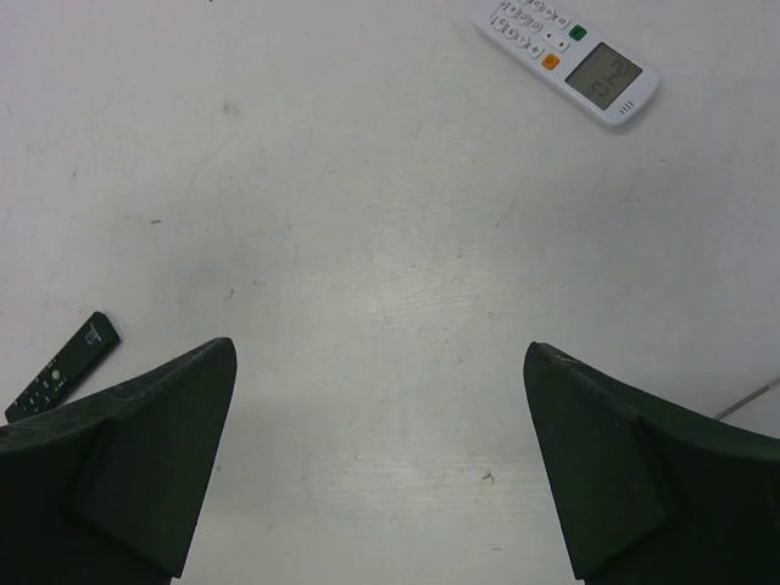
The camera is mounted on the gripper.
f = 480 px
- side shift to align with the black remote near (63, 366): Left 30.9 cm
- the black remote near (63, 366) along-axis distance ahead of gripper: 15.9 cm
